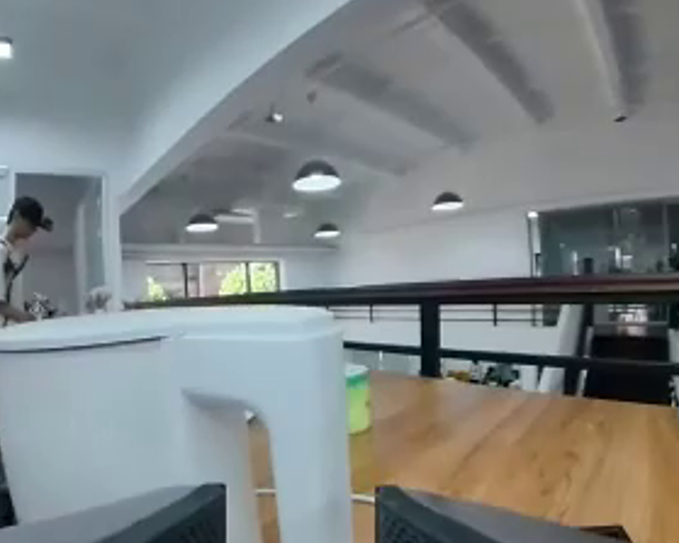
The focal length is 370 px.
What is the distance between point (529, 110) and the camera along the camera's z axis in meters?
5.103

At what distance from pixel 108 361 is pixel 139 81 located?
4.162m

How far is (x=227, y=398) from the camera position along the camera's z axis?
125 mm

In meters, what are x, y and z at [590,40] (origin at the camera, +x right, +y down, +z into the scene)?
(2.785, -2.553, 3.424)

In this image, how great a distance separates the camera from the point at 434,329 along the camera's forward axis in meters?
1.217

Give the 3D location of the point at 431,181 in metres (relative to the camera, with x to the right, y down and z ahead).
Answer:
(1.623, -1.577, 6.423)

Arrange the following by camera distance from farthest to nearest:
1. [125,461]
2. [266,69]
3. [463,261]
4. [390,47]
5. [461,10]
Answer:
[463,261], [390,47], [461,10], [266,69], [125,461]

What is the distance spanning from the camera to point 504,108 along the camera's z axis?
508.7 cm

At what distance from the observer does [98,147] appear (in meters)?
3.226

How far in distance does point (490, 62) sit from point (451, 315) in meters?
3.586

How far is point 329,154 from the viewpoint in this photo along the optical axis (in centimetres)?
598.7

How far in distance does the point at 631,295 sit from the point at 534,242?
214.84 inches

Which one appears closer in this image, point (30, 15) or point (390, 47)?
point (30, 15)

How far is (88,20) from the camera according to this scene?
8.485 feet

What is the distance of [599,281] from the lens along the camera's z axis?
0.890 meters

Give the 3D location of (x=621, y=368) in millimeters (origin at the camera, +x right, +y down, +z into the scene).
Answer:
(751, 236, 847)

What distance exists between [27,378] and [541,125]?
6691 mm

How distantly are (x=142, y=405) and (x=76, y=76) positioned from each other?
4.347 m

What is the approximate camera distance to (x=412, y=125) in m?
5.471

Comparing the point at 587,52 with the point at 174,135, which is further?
the point at 587,52

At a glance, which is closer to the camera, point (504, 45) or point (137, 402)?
point (137, 402)

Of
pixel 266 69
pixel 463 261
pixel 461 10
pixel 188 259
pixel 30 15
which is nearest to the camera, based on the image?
pixel 266 69

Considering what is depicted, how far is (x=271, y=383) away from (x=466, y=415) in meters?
0.625
